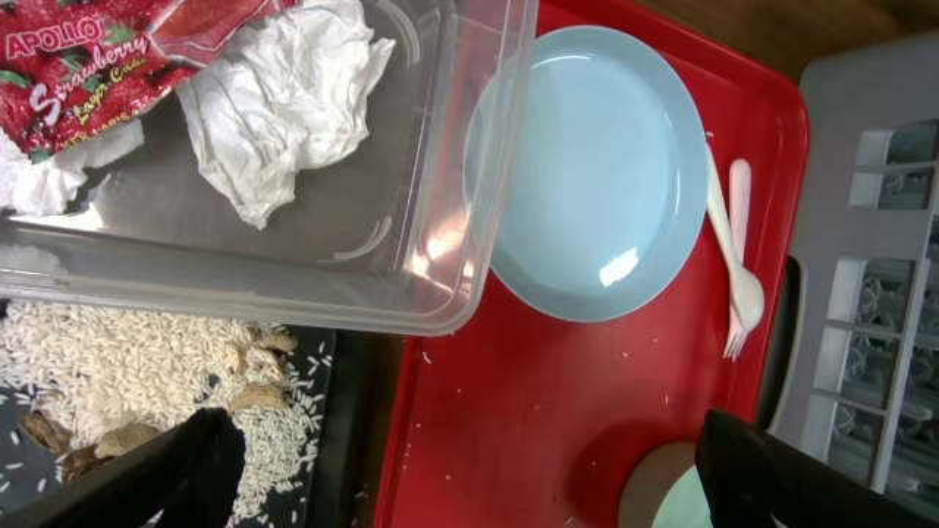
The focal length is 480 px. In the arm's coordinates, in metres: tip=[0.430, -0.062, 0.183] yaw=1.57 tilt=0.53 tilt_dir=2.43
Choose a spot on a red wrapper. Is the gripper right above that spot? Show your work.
Red wrapper: at (101, 59)
Where the gripper would land: (382, 341)
Offset right in the picture ≈ -0.103 m
Offset up in the picture ≈ 0.111 m
Picture right, in the arm's axes = (cos(yaw), sin(yaw)) = (cos(1.57), sin(1.57)) = (0.001, 1.000)
Picture up, in the arm's axes = (-sin(yaw), cos(yaw)) = (-1.000, 0.001)
Move = offset right * picture right + offset up * picture up = -0.103 * (0.001, 1.000) + 0.111 * (-1.000, 0.001) = (-0.111, -0.103) m
Goal = tip + move = (0.430, -0.062) + (-0.111, -0.103) = (0.319, -0.165) m
Length of the move = sqrt((-0.111)^2 + (-0.103)^2) = 0.151 m
Lined up (within 0.02 m)? 0.151 >= 0.02, so no
